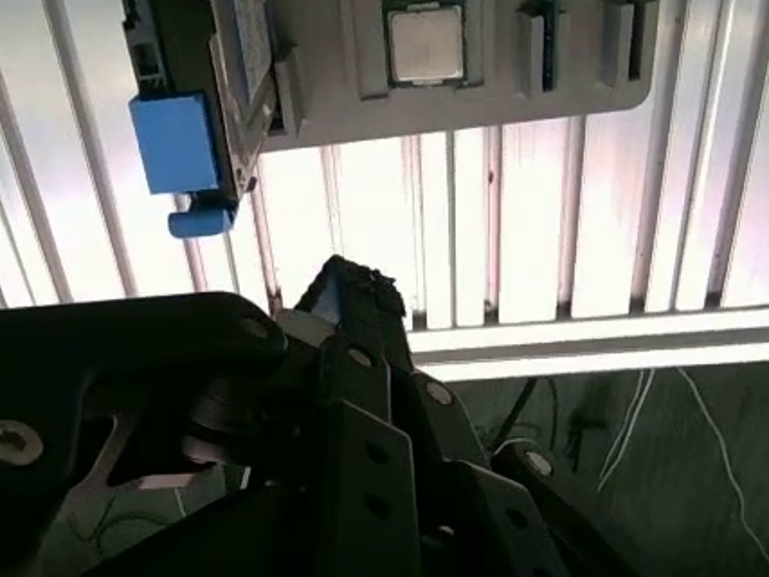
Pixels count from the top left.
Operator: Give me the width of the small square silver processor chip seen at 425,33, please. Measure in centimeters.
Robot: 3.1
